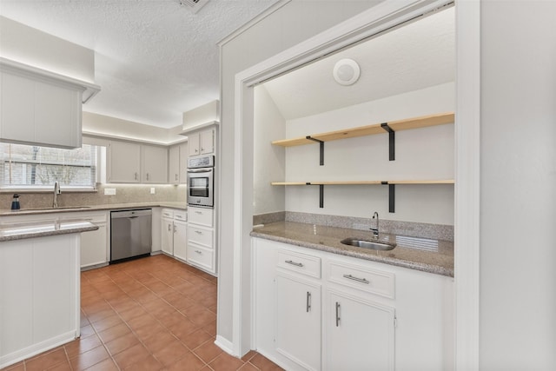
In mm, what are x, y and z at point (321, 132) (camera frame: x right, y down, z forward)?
(445, -548, 2453)

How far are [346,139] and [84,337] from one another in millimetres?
2883

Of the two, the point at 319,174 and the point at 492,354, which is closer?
the point at 492,354

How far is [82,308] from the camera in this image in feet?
8.12

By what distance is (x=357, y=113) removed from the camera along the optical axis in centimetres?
222

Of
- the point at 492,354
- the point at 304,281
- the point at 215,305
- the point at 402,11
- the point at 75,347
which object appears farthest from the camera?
the point at 215,305

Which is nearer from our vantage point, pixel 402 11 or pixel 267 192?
pixel 402 11

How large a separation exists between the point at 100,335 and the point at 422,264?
2553mm

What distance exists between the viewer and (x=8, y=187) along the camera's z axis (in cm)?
335

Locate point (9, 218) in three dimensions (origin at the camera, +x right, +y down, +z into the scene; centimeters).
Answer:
(-330, 41, 292)

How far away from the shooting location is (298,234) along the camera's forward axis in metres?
1.87

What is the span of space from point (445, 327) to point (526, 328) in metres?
0.31

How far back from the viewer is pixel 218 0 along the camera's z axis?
161cm

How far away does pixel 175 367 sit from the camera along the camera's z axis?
1697 mm

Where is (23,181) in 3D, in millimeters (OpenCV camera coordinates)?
(-3731, -64, 3473)

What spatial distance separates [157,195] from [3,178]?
2155mm

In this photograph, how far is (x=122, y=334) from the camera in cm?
206

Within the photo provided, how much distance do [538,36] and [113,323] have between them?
335cm

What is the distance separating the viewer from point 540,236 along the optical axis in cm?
83

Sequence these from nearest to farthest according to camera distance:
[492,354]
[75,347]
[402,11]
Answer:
[492,354] → [402,11] → [75,347]

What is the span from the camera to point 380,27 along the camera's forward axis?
3.89ft

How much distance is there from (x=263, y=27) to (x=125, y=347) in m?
2.67

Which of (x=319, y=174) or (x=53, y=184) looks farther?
(x=53, y=184)
